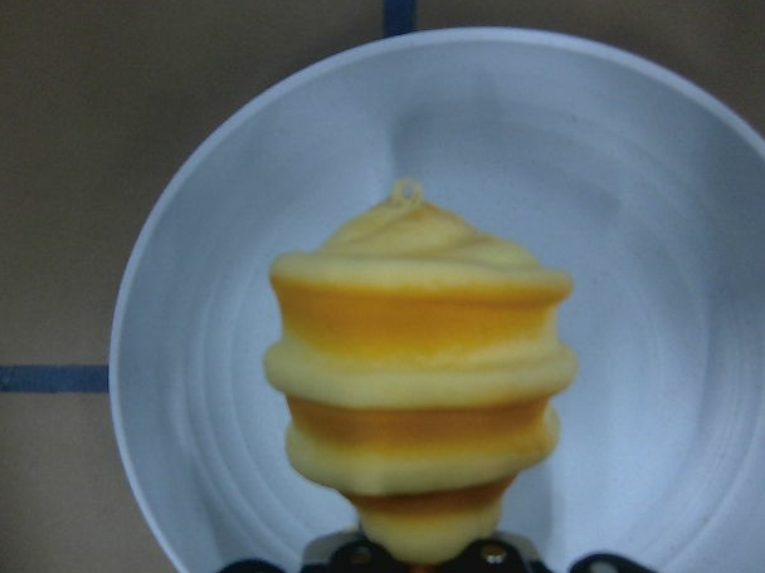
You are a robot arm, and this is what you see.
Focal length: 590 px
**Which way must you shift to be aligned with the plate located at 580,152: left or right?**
Right.

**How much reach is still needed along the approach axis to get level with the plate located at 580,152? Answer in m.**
0.012 m.

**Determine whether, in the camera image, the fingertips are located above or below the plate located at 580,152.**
Below.

